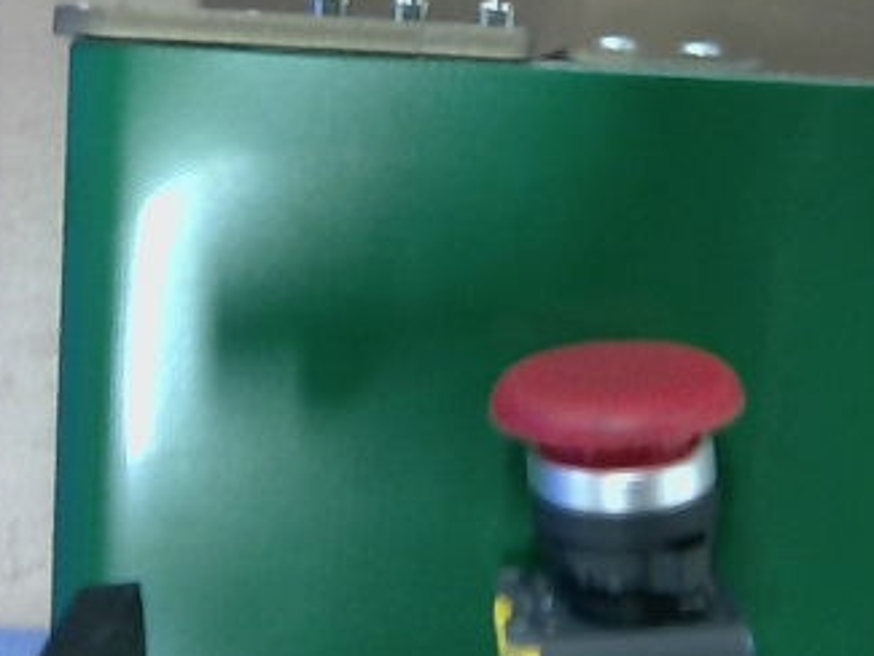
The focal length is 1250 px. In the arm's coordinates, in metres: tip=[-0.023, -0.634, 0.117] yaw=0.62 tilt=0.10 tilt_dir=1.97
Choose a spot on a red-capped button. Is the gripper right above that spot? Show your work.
Red-capped button: at (609, 404)
Spot straight below the gripper: (507, 486)
Gap right in the image ≈ 0.017 m
Gap up in the image ≈ 0.016 m
Image right, in the arm's axes = (cos(yaw), sin(yaw)) = (cos(0.62), sin(0.62)) = (0.814, 0.581)
Image up, in the arm's axes = (-sin(yaw), cos(yaw)) = (-0.581, 0.814)
Move = gap right × image right + gap up × image up = 0.017 × (0.814, 0.581) + 0.016 × (-0.581, 0.814) = (0.005, 0.023) m
Target = tip + move = (-0.023, -0.634) + (0.005, 0.023) = (-0.018, -0.611) m
Length of the move = √(0.005² + 0.023²) = 0.024 m
Lined up (within 0.02 m)? 0.024 ≥ 0.02, so no
